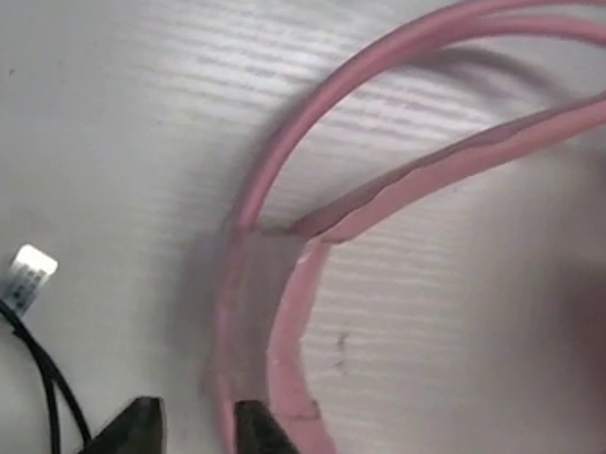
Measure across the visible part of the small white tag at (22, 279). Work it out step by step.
Real span ~ 1.7 cm
Opposite edges: (7, 302), (42, 252)
Span in pixels = sqrt((42 - 7)**2 + (302 - 252)**2) = 61 px
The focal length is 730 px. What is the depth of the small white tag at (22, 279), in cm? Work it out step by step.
Depth = focal length * real span / span in pixels = 730 * 1.7 / 61 = 20.3 cm
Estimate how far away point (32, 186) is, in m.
0.201
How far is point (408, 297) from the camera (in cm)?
22.9
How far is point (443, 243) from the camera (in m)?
0.229
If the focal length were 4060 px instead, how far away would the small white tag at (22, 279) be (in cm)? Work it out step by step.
Depth = focal length * real span / span in pixels = 4060 * 1.7 / 61 = 113.1 cm
